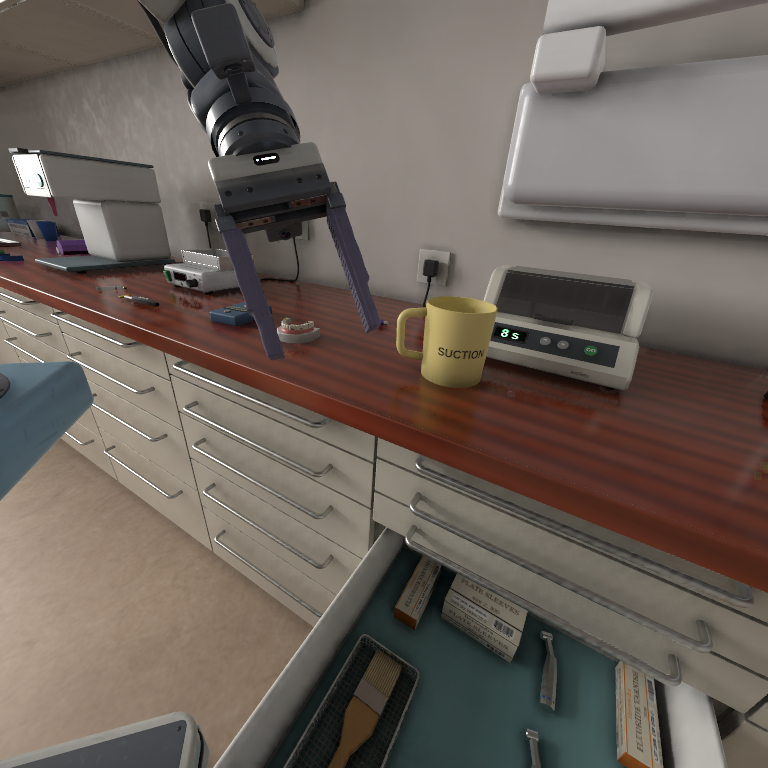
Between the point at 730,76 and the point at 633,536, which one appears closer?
the point at 633,536

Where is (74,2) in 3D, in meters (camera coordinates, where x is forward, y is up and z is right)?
(0.851, 0.955, -0.775)

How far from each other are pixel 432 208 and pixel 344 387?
1.943 feet

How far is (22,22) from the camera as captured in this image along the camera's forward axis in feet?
3.19

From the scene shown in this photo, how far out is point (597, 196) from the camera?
577 millimetres

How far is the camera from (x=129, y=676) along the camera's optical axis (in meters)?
0.85

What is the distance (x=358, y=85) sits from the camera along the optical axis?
817 mm

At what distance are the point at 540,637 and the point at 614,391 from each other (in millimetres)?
421

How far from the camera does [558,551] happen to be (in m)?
0.43

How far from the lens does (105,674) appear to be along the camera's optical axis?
2.783ft

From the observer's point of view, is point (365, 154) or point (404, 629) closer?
point (404, 629)

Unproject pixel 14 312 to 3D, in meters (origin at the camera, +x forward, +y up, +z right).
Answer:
(1.173, 0.247, -1.275)

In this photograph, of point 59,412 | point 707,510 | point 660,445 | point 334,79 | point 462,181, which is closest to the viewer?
point 59,412

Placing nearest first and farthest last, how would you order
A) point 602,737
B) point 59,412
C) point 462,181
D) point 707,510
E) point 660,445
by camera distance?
point 59,412, point 707,510, point 660,445, point 602,737, point 462,181

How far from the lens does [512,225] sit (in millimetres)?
761

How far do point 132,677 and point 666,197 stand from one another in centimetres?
151.4

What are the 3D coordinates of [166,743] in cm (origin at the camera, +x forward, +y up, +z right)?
(59.3, -62.7, -37.9)

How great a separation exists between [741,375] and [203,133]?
1.55 meters

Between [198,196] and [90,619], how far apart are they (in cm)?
137.3

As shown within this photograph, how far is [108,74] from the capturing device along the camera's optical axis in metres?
1.23

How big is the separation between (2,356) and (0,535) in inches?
30.92

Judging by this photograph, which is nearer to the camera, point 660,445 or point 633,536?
point 633,536

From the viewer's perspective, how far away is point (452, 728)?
0.46 meters
